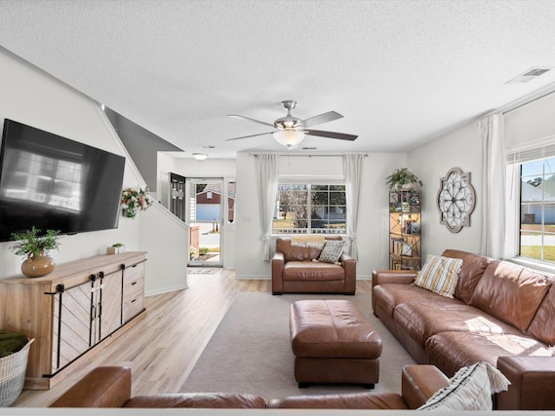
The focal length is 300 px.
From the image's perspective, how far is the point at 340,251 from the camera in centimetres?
509

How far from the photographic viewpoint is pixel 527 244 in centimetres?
308

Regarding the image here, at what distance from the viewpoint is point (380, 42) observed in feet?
6.49

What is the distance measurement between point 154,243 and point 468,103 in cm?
457

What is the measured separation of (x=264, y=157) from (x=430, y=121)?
119 inches

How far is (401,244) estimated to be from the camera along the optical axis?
509 centimetres

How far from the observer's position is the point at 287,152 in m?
5.76

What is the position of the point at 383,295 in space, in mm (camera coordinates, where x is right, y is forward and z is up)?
(1212, 3352, -997)

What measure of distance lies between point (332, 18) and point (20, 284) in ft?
9.54

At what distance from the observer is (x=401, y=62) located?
88.4 inches

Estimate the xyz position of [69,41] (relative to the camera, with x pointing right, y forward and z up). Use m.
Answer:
(-1.40, 2.08, 1.13)

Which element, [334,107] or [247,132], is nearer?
[334,107]

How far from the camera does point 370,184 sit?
5739 mm

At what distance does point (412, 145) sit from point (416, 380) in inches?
177

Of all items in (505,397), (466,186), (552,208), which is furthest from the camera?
(466,186)

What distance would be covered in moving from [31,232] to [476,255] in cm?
423

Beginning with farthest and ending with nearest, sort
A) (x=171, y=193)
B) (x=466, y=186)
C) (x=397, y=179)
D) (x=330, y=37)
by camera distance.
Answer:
1. (x=171, y=193)
2. (x=397, y=179)
3. (x=466, y=186)
4. (x=330, y=37)

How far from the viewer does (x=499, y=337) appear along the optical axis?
2.17 m

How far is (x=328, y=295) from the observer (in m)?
4.67

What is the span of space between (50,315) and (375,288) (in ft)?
10.6

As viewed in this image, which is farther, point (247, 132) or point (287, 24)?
point (247, 132)

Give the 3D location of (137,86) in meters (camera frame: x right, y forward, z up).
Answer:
(-1.27, 2.77, 1.11)

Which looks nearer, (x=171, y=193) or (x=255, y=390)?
(x=255, y=390)
